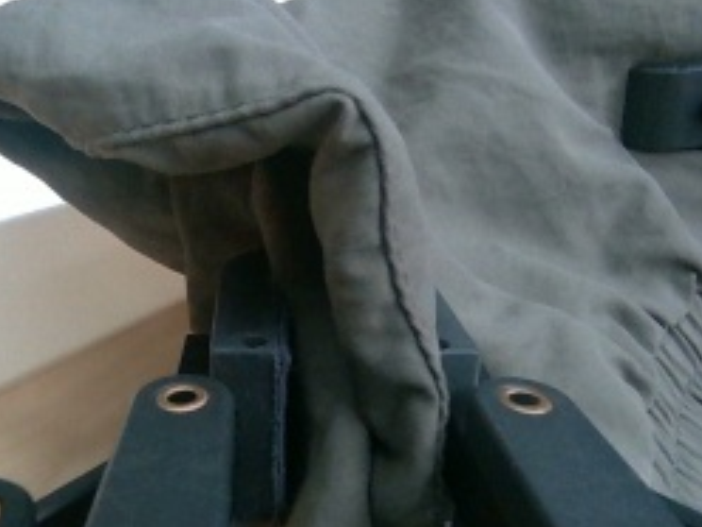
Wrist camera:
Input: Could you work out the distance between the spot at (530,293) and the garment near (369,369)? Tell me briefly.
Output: approx 9.0 cm
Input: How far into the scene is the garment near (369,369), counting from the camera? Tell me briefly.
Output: The depth is 7.9 cm.
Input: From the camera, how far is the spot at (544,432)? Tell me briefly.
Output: 7.0 cm from the camera.
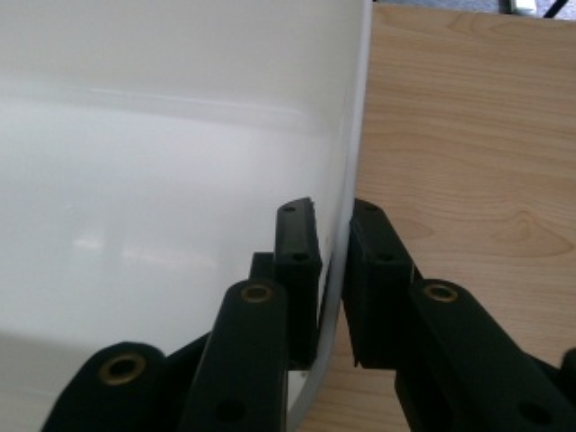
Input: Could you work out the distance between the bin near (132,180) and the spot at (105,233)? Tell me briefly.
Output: approx 3.2 cm
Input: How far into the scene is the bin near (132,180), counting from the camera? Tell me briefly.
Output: The depth is 21.1 cm.
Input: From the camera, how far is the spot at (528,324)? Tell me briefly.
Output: 17.0 cm from the camera.
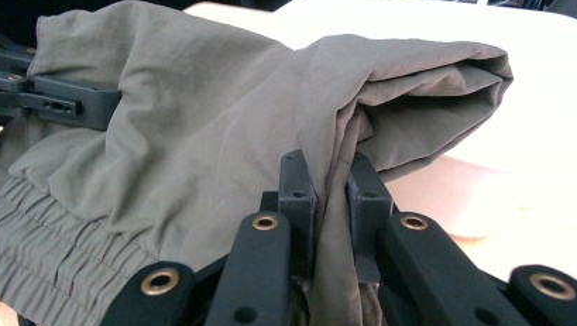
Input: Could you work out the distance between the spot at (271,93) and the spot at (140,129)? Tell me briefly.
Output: approx 8.0 cm
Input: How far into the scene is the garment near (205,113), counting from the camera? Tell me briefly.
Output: The depth is 17.0 cm.
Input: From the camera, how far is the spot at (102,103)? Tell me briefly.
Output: 17.0 cm from the camera.
